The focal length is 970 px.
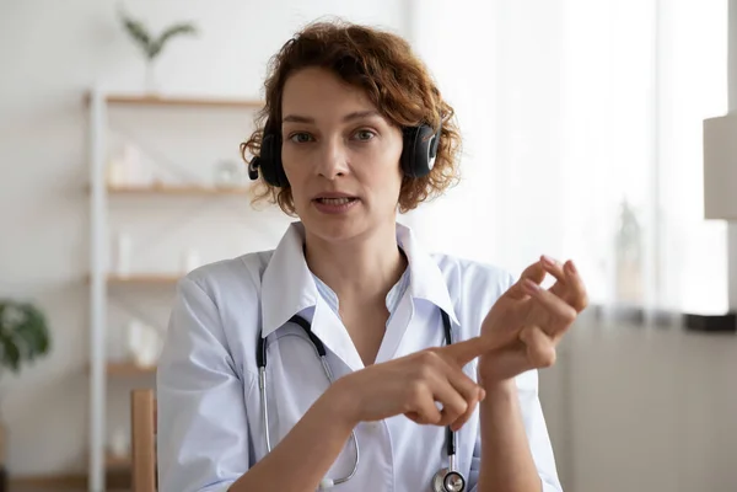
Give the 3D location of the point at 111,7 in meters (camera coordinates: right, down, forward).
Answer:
(-1.28, -1.18, 4.82)

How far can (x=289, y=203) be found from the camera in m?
1.82

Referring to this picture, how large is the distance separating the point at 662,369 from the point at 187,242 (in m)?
2.67

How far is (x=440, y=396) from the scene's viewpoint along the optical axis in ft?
3.80

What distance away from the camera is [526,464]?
142 centimetres

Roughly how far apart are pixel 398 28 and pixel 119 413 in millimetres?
2439

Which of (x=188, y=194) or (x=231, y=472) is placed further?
(x=188, y=194)

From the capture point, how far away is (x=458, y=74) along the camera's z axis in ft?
15.2

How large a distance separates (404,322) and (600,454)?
197 cm

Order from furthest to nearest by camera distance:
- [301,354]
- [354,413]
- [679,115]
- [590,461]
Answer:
[590,461] > [679,115] > [301,354] > [354,413]

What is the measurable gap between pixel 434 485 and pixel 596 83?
2.18 metres

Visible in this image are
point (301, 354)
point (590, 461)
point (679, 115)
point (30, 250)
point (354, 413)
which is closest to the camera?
point (354, 413)

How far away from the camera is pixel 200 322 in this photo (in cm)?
150

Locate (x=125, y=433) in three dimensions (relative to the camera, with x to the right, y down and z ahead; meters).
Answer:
(-1.19, 0.92, 4.75)

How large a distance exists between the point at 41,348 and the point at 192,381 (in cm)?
326

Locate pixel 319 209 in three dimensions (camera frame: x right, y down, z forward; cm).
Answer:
(-7, -6, 148)

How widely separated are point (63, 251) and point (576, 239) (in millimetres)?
2616

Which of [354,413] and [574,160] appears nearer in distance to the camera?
[354,413]

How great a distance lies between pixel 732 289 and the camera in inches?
108

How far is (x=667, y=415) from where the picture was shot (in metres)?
2.92

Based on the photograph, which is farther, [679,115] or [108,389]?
[108,389]

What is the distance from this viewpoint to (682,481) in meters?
2.84

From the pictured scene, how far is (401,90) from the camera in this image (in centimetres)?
152
